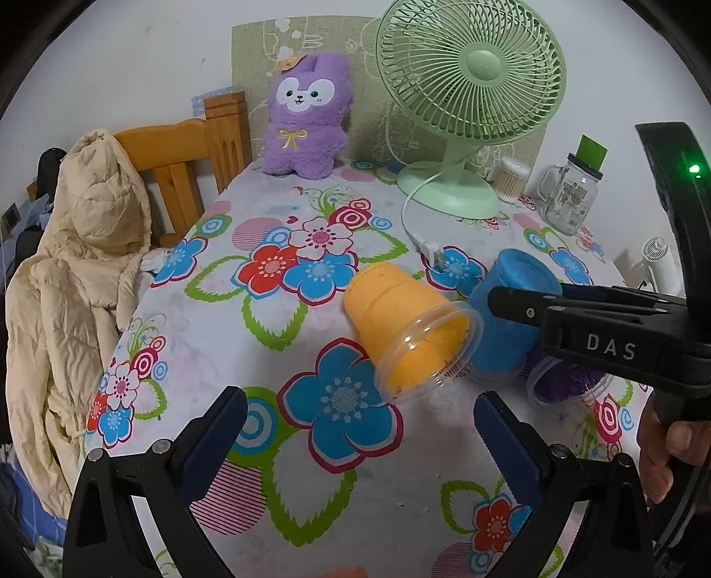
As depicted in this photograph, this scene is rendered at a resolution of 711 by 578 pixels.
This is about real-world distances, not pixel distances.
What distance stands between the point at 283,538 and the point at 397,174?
1.625ft

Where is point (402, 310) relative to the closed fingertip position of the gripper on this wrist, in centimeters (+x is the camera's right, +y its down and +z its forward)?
(2.6, -3.5, 2.4)

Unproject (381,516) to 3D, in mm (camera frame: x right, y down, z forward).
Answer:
(14, 125, 131)

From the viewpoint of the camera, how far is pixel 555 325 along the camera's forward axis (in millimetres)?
86

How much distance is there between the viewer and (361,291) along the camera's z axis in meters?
0.183

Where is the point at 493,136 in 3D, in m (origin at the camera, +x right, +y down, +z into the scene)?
(0.160, -0.205, 0.245)

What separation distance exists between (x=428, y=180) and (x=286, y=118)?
0.229 meters

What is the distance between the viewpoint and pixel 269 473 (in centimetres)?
14.3

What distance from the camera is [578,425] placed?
168 mm

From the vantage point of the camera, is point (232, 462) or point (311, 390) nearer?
point (232, 462)

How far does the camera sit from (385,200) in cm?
35.9

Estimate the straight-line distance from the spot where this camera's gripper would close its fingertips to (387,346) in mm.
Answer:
30

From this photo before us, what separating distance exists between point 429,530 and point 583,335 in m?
0.142

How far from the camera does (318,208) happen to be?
0.331 metres

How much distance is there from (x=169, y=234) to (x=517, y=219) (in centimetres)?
77.6

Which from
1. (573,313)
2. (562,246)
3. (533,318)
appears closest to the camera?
(573,313)

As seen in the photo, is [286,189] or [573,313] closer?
[573,313]

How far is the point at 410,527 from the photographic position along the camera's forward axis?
0.415ft

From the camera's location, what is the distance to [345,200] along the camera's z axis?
351 millimetres

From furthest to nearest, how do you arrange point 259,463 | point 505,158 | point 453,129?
point 505,158, point 453,129, point 259,463

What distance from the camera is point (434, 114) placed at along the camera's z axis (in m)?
0.235

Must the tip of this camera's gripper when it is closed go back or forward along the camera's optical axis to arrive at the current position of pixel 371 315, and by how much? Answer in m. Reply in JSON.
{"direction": "forward", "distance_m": 0.039}

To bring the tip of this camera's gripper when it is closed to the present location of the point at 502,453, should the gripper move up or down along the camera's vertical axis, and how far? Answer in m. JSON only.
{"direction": "down", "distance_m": 0.017}

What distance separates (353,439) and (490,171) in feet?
1.687

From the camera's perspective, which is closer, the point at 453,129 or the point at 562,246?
the point at 453,129

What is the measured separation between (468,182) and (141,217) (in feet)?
2.255

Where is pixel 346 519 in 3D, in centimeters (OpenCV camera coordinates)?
(-0.7, 12.5, 12.9)
